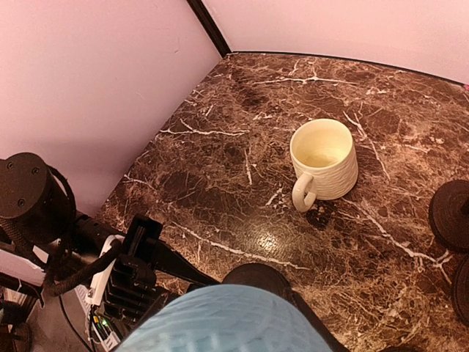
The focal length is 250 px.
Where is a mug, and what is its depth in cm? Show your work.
Pixel: (323, 154)
Endpoints: (321, 118), (325, 199)
Size in pixels = √((325 − 321)² + (199 − 118)²) = 81 px
Actual size ≈ 12.0 cm
Distance from the camera = focal length × actual size / size in pixels = 250 × 12.0 / 81 = 37.0 cm
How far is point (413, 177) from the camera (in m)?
0.316
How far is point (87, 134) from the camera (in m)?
0.586
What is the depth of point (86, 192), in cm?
62.8
